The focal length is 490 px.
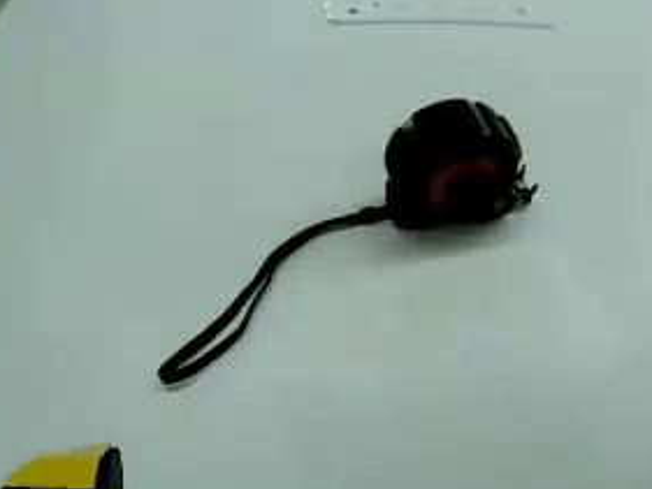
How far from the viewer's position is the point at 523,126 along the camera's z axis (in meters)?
0.410

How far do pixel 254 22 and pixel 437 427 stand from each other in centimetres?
44.2

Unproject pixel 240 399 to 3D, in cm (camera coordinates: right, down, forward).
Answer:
(-5.0, 8.5, 26.2)

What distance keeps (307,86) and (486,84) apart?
175 mm

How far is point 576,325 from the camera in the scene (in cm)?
29.1

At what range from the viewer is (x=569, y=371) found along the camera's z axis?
27.1cm

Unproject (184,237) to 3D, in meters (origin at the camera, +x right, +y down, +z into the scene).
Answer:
(-0.096, -0.004, 0.324)

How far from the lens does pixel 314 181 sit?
358 mm

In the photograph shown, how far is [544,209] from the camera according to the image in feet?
1.152

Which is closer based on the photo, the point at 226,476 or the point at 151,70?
the point at 226,476

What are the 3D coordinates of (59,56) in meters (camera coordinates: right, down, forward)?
(-0.300, -0.192, 0.453)

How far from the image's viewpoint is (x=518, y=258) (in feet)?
1.056

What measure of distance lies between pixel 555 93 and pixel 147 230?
40.3 cm

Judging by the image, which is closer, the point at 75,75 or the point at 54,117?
the point at 54,117

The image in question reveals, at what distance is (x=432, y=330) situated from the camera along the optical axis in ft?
0.949

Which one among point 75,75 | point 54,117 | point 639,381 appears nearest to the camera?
point 639,381

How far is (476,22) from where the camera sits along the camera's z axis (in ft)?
1.745

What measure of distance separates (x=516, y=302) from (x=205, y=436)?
0.208 m

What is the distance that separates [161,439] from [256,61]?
34.5cm

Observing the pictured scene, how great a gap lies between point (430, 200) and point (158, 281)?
18.1 cm

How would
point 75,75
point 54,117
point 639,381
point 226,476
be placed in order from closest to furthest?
point 226,476 < point 639,381 < point 54,117 < point 75,75

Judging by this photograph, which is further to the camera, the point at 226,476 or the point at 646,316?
the point at 646,316

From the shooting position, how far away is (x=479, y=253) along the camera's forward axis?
32.5 centimetres
